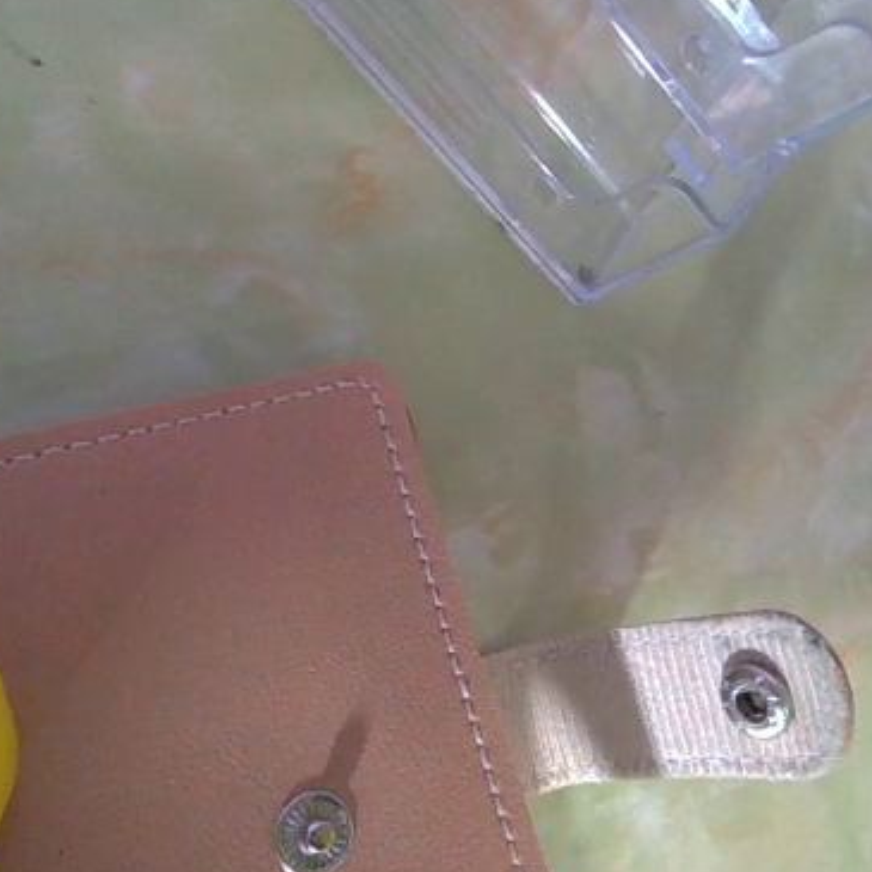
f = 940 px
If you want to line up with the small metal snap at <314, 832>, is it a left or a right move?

Easy: left.

